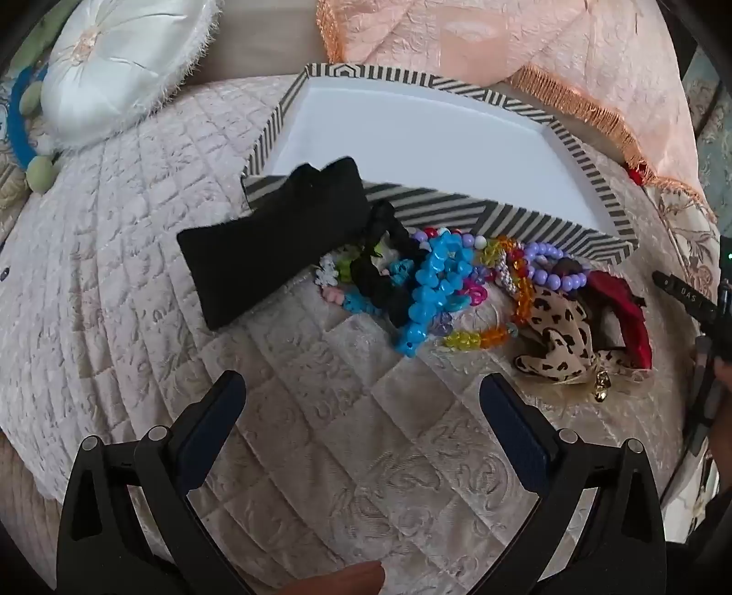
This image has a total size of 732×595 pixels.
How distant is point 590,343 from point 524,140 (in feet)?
0.88

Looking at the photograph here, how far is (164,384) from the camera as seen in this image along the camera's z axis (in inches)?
4.56

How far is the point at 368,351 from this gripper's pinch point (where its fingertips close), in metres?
0.01

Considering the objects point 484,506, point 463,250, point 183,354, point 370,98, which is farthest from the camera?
point 370,98

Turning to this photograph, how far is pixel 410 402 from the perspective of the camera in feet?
0.42

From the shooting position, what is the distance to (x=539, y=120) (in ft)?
0.87

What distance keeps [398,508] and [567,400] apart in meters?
0.11

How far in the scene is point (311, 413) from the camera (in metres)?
0.12

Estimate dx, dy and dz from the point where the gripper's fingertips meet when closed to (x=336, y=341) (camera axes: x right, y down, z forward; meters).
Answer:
(-0.012, -0.014, 0.008)

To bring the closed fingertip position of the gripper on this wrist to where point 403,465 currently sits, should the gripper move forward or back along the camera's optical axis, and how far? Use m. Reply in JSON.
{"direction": "back", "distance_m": 0.018}

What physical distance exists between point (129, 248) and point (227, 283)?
4.73 inches

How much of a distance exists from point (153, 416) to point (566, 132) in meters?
0.47

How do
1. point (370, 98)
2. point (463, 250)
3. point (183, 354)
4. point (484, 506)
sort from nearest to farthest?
point (484, 506) → point (183, 354) → point (463, 250) → point (370, 98)

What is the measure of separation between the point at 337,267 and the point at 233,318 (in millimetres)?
63

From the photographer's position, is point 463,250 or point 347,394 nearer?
point 347,394

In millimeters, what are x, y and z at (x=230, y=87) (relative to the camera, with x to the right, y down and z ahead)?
(-191, -308, 290)

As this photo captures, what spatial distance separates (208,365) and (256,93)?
0.34 meters

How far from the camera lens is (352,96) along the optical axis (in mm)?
256

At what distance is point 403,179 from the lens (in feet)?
0.64

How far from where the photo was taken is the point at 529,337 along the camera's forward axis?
0.14 metres

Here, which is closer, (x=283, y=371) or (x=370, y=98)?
(x=283, y=371)

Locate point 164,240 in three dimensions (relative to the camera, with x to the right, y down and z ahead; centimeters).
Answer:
(-14.0, -4.2, 16.1)

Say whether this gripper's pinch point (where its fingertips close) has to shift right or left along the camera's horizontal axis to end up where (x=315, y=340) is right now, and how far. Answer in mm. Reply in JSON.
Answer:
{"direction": "left", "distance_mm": 23}

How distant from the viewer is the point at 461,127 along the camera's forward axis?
0.811 feet

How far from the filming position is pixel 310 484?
105mm

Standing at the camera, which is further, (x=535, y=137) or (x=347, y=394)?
(x=535, y=137)

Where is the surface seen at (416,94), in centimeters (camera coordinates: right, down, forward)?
(6.4, -24.5, 26.6)
